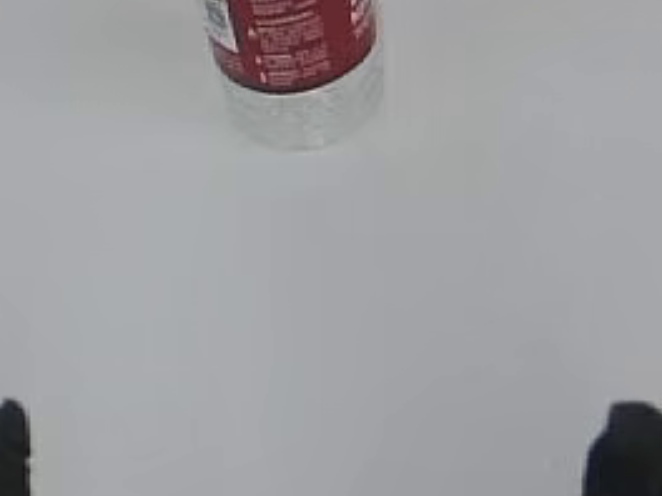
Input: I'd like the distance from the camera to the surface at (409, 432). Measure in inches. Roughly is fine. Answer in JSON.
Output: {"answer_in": 16}
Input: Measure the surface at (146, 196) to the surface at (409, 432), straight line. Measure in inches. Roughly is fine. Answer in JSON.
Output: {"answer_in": 6}
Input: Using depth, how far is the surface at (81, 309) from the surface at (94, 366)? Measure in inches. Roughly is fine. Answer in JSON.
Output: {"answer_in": 1}
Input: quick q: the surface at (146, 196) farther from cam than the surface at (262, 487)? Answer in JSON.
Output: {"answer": true}
